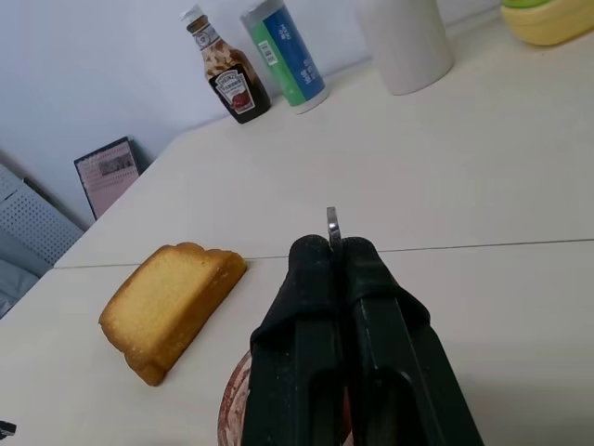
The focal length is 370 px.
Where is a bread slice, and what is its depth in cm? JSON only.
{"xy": [158, 311], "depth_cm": 29.1}
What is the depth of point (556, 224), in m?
0.19
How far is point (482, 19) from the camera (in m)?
0.44
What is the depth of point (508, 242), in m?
0.20
